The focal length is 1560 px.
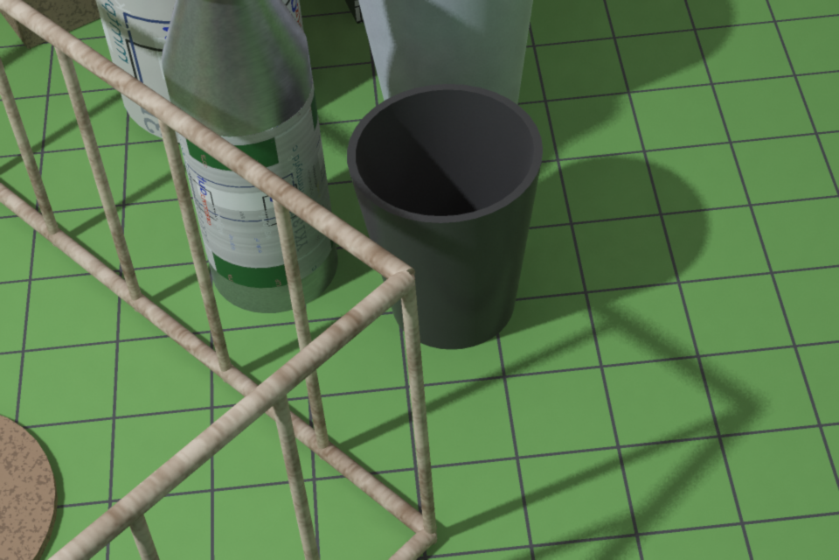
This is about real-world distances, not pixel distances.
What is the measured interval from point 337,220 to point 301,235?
0.136 metres

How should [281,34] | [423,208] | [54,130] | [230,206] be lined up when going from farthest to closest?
[54,130], [423,208], [230,206], [281,34]

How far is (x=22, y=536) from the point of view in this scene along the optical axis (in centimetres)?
53.1

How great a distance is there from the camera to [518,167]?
1.817 ft

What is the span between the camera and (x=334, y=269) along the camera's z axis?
60.3cm

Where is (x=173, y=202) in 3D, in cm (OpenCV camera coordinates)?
(-10.1, -3.2, 63.5)

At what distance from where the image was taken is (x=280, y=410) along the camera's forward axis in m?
0.406

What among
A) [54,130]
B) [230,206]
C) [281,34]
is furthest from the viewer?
[54,130]

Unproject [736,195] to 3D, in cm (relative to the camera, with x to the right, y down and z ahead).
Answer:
(12.6, -3.4, 62.1)

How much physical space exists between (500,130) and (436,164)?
32 millimetres

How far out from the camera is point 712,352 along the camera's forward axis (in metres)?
0.571

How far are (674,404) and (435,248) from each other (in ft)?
0.352

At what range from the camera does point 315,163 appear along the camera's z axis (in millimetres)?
555

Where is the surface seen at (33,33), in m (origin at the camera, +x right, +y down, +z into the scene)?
(-0.173, -0.110, 0.698)

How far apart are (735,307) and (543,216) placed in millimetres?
86

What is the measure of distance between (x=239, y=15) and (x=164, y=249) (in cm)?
14.7

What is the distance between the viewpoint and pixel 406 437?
554mm

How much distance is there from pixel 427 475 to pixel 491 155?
131 millimetres

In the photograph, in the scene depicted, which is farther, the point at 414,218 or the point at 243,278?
the point at 243,278

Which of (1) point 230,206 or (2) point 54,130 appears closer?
(1) point 230,206

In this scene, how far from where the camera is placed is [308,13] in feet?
2.325

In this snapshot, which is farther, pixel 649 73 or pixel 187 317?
pixel 649 73

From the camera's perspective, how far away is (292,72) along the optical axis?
51.7 cm
